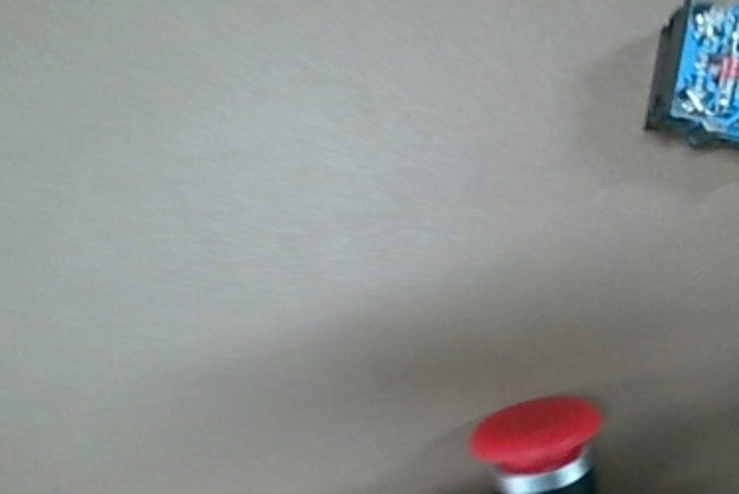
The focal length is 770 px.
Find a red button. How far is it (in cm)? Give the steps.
Pixel: (537, 433)
Opposite edges: (472, 452), (601, 419)
Span in the image = √((601 − 472)² + (452 − 419)²) = 133 px
Physical span ≈ 3.8 cm
Depth = focal length × physical span / span in the image = 770 × 3.8 / 133 = 22.0 cm
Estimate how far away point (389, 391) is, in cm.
23.5
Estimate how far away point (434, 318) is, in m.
0.234
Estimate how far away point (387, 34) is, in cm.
22.6
